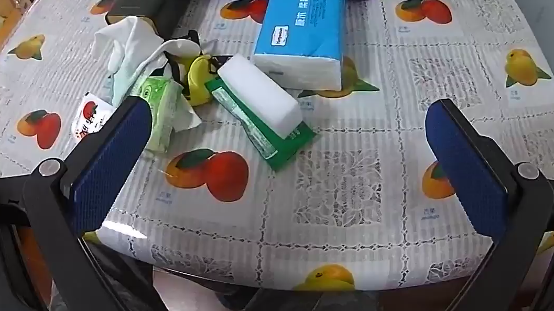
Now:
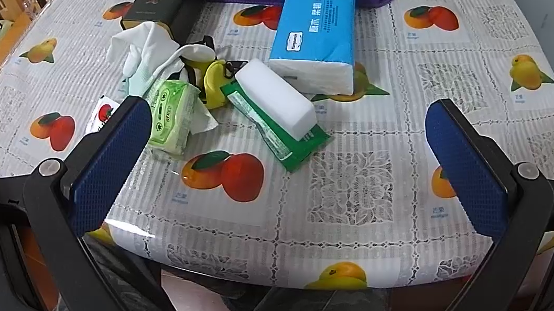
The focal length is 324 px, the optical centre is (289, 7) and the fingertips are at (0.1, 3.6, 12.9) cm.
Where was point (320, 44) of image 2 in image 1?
[306, 38]
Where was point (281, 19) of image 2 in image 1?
[267, 12]
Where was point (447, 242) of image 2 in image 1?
[438, 244]
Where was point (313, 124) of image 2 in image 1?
[299, 121]
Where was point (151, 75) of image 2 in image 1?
[134, 71]
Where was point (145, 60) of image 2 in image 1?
[128, 56]
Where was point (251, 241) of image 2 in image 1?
[236, 242]
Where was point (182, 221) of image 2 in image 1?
[166, 221]
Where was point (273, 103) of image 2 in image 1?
[258, 99]
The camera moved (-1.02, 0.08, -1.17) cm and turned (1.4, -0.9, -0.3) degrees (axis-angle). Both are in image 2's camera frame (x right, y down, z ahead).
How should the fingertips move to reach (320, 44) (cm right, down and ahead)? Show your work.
Same point in image 1: (306, 38)
Lens distortion: small
Corrected for the turn = (306, 38) rotated by (-1.4, 0.9, 0.3) degrees = (311, 46)
Disparity in x = 311 - 320 = -9 px, too small to triangulate
Estimated depth ≈ 33.6 cm
Right of the camera = (x - centre x) * depth / focal length = (320 - 289) * 33.6 / 324 = 3.2 cm
Down from the camera = (y - centre y) * depth / focal length = (44 - 7) * 33.6 / 324 = 3.8 cm
From the fingertips = (right, down, depth) - fingertips = (3.2, 3.8, 33.6) - (0.1, 3.6, 12.9) = (3.1, 0.2, 20.7) cm
Would the fingertips close on that exact spot? no
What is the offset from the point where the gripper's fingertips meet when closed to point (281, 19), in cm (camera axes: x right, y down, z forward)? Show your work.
Same point in image 1: (267, 12)
Lens distortion: small
Corrected for the turn = (267, 12) rotated by (-1.4, 0.9, 0.3) degrees = (272, 20)
Disparity in x = 272 - 281 = -9 px, too small to triangulate
Estimated depth ≈ 37.8 cm
Right of the camera = (x - centre x) * depth / focal length = (281 - 289) * 37.8 / 324 = -0.9 cm
Down from the camera = (y - centre y) * depth / focal length = (19 - 7) * 37.8 / 324 = 1.4 cm
From the fingertips = (right, down, depth) - fingertips = (-0.9, 1.4, 37.8) - (0.1, 3.6, 12.9) = (-1.0, -2.2, 24.9) cm
Would the fingertips close on that exact spot? no
